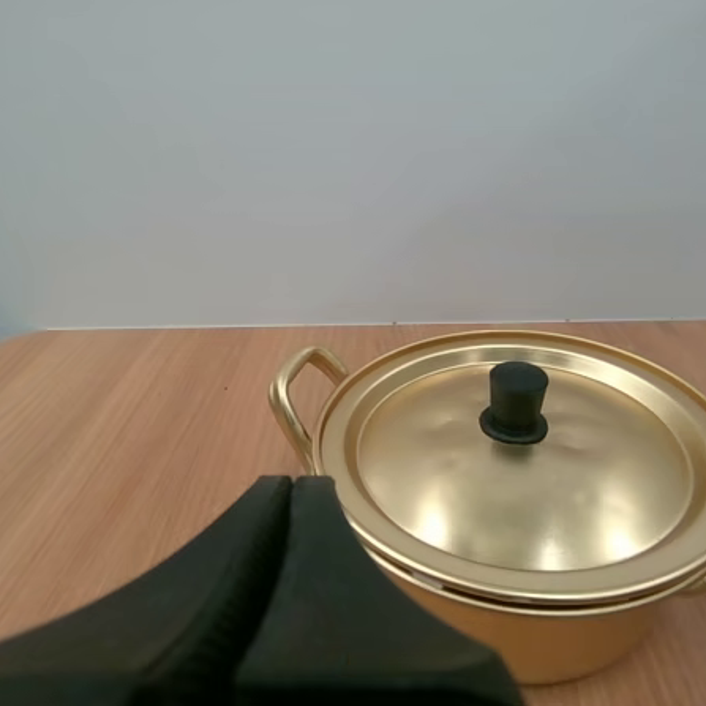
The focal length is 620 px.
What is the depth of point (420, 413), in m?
0.264
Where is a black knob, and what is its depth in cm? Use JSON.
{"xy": [517, 405], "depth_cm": 23.3}
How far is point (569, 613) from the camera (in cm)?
18.2
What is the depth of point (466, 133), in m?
0.419
